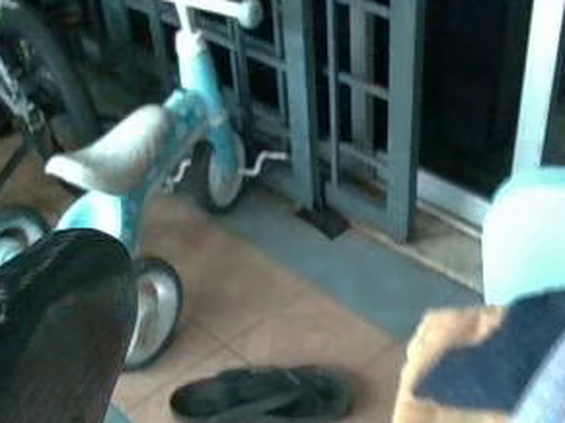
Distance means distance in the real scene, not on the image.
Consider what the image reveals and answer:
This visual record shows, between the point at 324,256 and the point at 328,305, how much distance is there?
11.6 centimetres

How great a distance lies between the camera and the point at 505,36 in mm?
1180

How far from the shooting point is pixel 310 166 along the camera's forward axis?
133.6cm

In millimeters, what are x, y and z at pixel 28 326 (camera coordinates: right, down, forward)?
(-23, 10, 73)

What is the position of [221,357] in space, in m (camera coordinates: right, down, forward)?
(-0.089, 0.214, 1.162)

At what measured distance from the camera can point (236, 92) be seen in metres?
1.379

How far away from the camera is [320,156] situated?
136.0cm

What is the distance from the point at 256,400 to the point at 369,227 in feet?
1.343

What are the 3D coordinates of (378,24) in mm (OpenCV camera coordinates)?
(143, -277, 1172)

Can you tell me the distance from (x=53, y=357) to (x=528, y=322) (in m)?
0.211

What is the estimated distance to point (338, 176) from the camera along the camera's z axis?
134.0 centimetres

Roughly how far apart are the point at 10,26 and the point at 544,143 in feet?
3.012

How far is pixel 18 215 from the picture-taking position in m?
1.233

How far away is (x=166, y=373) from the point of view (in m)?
1.149

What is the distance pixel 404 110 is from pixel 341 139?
7.37 inches

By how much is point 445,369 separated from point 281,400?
0.844 meters

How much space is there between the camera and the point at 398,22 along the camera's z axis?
3.599 feet

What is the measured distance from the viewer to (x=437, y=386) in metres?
0.241
